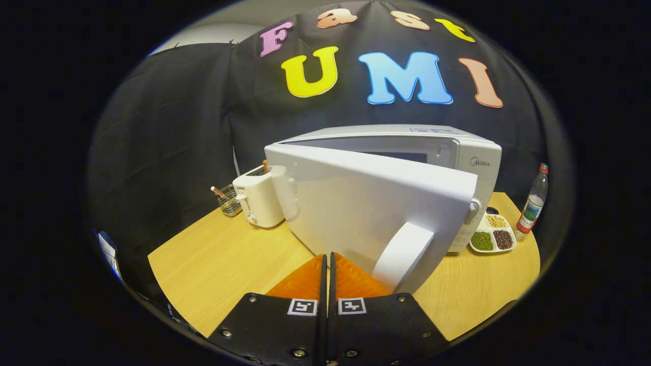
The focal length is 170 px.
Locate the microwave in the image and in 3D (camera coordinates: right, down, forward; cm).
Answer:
[457,152], at (14.7, -4.9, 14.6)

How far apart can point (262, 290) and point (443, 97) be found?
32.72 inches

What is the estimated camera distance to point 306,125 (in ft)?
2.353

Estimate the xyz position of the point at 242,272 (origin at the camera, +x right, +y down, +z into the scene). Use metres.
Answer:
(-0.185, 0.202, 0.276)

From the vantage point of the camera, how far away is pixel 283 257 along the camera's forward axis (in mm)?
317

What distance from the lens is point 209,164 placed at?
30.20 inches

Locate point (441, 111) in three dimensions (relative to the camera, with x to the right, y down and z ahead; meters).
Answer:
(0.413, -0.333, 0.449)

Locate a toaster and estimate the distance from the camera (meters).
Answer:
(257,201), 0.382 meters

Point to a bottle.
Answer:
(533, 206)

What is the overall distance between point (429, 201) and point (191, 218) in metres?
1.044

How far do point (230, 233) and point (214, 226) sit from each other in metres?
0.111

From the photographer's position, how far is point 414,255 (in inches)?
3.35

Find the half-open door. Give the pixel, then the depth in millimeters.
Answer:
(366, 208), 131 millimeters

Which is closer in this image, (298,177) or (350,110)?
(298,177)

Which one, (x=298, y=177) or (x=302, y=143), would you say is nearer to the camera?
(x=298, y=177)

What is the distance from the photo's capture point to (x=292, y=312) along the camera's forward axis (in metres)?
0.056

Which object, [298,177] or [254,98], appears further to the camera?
[254,98]

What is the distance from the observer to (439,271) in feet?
0.674

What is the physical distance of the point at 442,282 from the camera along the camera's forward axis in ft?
0.593

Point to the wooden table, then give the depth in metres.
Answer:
(219,264), 0.298 metres

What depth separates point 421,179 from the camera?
0.089 m

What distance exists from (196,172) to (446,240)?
1.029m
